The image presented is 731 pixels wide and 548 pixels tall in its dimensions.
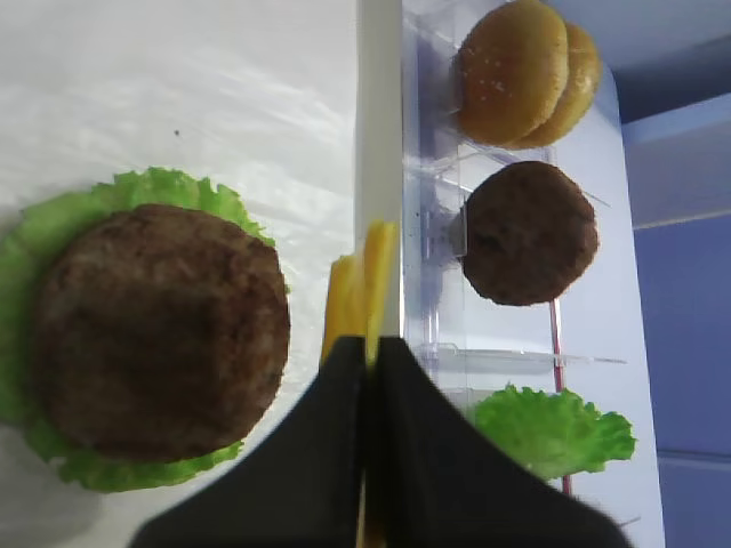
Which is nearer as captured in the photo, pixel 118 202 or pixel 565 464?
pixel 118 202

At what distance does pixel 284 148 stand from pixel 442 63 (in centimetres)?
17.1

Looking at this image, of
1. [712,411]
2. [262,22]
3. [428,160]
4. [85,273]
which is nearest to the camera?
[85,273]

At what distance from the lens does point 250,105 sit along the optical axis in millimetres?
278

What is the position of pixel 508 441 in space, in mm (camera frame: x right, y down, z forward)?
(76, 104, 304)

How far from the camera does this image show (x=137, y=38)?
0.242 m

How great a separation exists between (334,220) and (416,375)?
8.26 inches

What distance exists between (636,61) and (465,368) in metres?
0.485

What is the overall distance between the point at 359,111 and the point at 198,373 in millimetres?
194

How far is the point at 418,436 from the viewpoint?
78mm

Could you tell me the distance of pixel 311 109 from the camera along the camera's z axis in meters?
0.306

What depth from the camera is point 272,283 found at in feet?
0.717

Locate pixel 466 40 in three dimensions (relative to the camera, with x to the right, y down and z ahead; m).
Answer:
(0.065, -0.136, 0.369)

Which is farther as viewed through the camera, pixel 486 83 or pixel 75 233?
pixel 486 83

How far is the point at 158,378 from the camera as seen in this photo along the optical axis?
0.594 feet

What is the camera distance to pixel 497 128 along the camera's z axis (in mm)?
352

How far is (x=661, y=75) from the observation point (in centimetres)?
67.5

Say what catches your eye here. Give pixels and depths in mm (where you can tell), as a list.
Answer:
- patty (160, 331): 184 mm
- thin yellow strip (364, 292)
